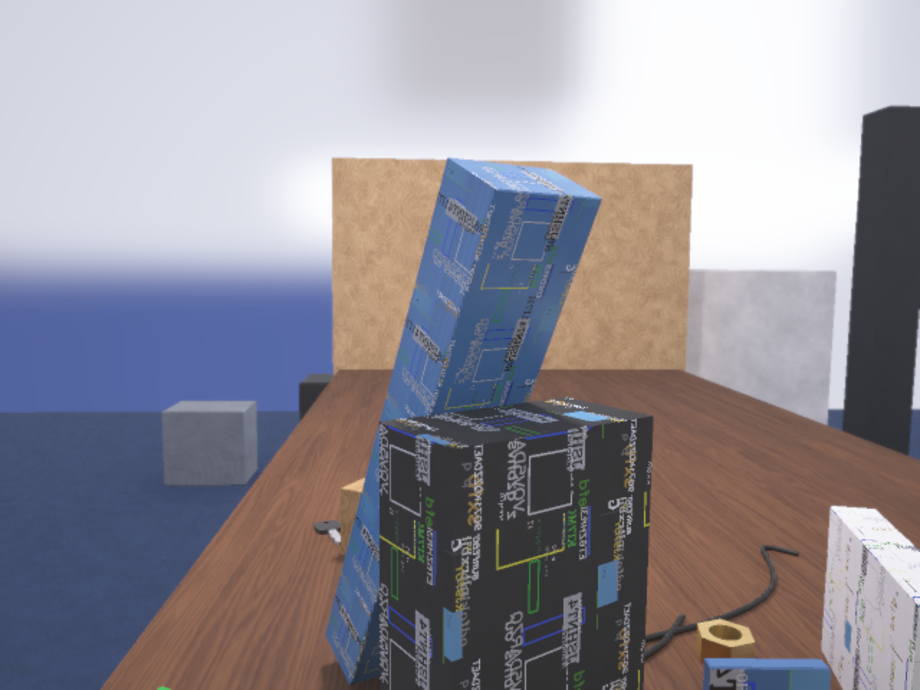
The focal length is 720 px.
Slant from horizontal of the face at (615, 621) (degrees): 90°
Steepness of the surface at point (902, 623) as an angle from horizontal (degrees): 90°
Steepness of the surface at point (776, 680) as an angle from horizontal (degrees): 90°
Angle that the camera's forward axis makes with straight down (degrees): 84°
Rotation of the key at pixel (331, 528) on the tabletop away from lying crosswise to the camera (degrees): 66°
